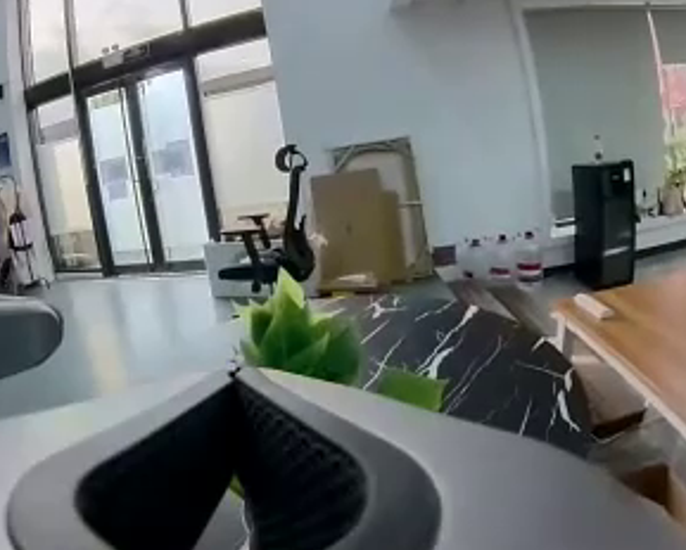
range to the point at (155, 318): 266.0 cm
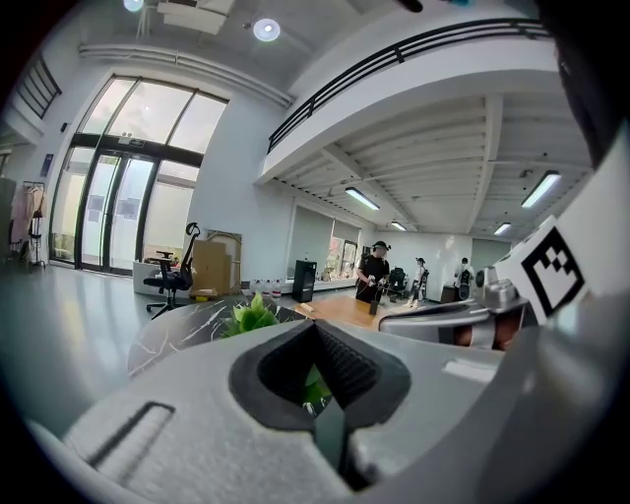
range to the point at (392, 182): 253.2 cm
